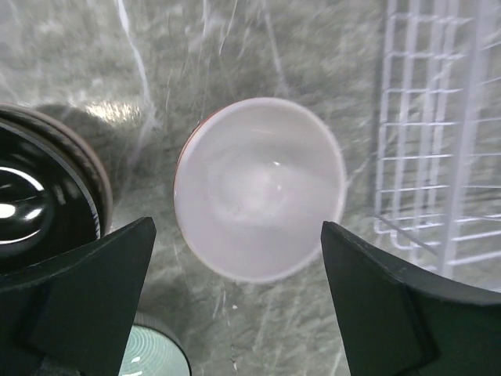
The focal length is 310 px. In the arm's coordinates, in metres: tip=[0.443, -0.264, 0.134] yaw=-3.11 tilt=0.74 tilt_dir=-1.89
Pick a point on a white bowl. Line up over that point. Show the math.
White bowl: at (260, 182)
Where the gripper would land: (205, 188)
Offset right in the image ≈ 0.050 m
Offset up in the image ≈ 0.000 m
Image right, in the arm's axes = (cos(yaw), sin(yaw)) = (cos(-3.11), sin(-3.11)) = (-1.000, -0.032)
Image up, in the arm's axes = (-sin(yaw), cos(yaw)) = (0.032, -1.000)
Move = offset right × image right + offset up × image up = 0.050 × (-1.000, -0.032) + 0.000 × (0.032, -1.000) = (-0.050, -0.002) m
New position = tip + move = (0.443, -0.264) + (-0.050, -0.002) = (0.393, -0.266) m
Length of the move = √((-0.050)² + (-0.002)²) = 0.050 m
Already lined up (within 0.02 m)? 0.050 ≥ 0.02, so no
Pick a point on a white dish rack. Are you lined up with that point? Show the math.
White dish rack: at (437, 204)
Where the gripper would land: (205, 188)
Offset right in the image ≈ 0.261 m
Offset up in the image ≈ -0.033 m
Image right, in the arm's axes = (cos(yaw), sin(yaw)) = (cos(-3.11), sin(-3.11)) = (-1.000, -0.032)
Image up, in the arm's axes = (-sin(yaw), cos(yaw)) = (0.032, -1.000)
Move = offset right × image right + offset up × image up = 0.261 × (-1.000, -0.032) + (-0.033) × (0.032, -1.000) = (-0.262, 0.025) m
New position = tip + move = (0.443, -0.264) + (-0.262, 0.025) = (0.181, -0.239) m
Length of the move = √((-0.262)² + 0.025²) = 0.263 m
Lined up (within 0.02 m)? 0.263 ≥ 0.02, so no
